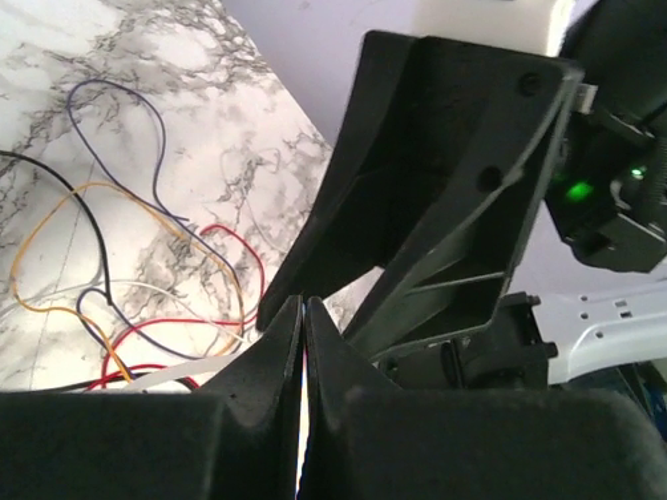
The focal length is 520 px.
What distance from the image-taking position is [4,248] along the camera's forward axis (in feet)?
0.868

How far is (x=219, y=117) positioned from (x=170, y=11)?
0.123m

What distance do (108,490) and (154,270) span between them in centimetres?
32.9

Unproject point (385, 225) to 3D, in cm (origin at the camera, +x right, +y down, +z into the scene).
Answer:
(2.2, -1.1, 22.3)

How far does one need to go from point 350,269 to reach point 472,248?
0.049 m

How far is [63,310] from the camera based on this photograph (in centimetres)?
27.6

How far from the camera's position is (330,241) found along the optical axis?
0.637 ft

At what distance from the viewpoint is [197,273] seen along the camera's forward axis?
37.2 cm

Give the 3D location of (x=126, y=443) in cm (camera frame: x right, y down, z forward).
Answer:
(-1.3, 1.2, 3.1)

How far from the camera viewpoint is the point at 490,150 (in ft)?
0.548

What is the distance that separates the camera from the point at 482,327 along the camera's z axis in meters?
0.205

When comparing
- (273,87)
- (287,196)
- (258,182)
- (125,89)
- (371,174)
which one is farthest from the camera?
(273,87)

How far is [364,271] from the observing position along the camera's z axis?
0.226 metres

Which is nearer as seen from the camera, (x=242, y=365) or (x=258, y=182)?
(x=242, y=365)

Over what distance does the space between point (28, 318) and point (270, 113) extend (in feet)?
1.216

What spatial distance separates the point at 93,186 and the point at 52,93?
7.1cm

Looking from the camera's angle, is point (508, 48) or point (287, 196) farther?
point (287, 196)

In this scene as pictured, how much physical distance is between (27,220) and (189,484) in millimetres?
301

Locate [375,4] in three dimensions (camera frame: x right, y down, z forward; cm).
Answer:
(5.2, -30.4, 64.0)

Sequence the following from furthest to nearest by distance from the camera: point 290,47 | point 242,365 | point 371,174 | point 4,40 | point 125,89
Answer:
point 290,47
point 125,89
point 4,40
point 371,174
point 242,365

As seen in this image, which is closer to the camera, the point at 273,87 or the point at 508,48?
the point at 508,48

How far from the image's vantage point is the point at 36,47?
0.341m

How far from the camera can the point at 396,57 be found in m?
0.192
